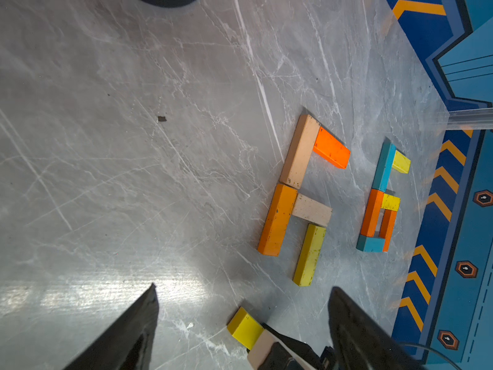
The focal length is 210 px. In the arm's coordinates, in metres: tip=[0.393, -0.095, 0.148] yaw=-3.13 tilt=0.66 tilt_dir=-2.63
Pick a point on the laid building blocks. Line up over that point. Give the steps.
Laid building blocks: at (277, 217)
Spot straight below the gripper: (169, 218)
Error right in the image: about 0.128 m
Error up in the image: about -0.020 m
Image right, in the arm's axes = (cos(yaw), sin(yaw)) = (cos(-3.13), sin(-3.13)) = (-1.000, -0.012)
Image up, in the arm's axes = (-sin(yaw), cos(yaw)) = (0.012, -1.000)
Move = error right * image right + error up * image up = 0.128 * (-1.000, -0.012) + (-0.020) * (0.012, -1.000) = (-0.128, 0.018) m
Target = tip + move = (0.393, -0.095) + (-0.128, 0.018) = (0.265, -0.077) m
Distance to move = sqrt((-0.128)^2 + 0.018^2) = 0.129 m
Already lined up (within 0.02 m)? 0.129 >= 0.02, so no
